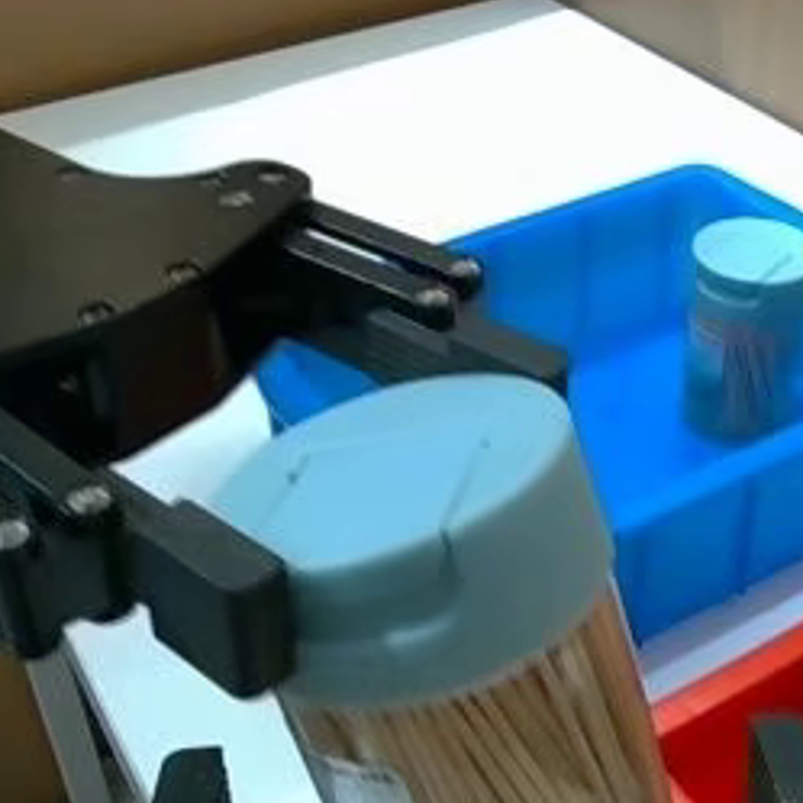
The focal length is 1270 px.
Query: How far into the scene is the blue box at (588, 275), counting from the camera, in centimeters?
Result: The depth is 55.5 centimeters.
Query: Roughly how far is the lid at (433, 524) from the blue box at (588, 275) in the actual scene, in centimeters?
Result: Roughly 42.1 centimeters in a straight line.
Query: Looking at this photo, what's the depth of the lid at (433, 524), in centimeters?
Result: Looks like 14.3 centimeters.
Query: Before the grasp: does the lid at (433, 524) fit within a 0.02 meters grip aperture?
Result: Nope
